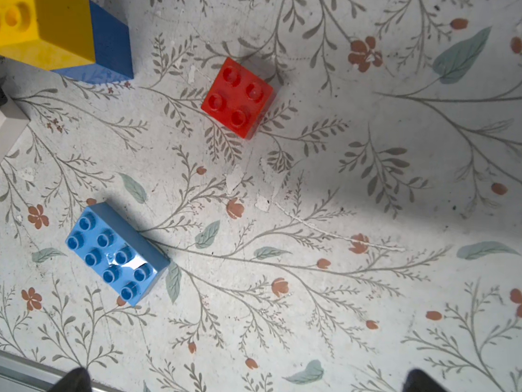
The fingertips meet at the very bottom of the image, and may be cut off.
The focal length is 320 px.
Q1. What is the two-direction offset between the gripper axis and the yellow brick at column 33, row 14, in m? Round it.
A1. Left 0.10 metres / up 0.10 metres.

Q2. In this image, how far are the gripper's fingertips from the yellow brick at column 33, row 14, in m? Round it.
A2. 0.16 metres.

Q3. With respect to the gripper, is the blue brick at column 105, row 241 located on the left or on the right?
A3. Left.

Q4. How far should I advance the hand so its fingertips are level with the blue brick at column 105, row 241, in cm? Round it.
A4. 11 centimetres.

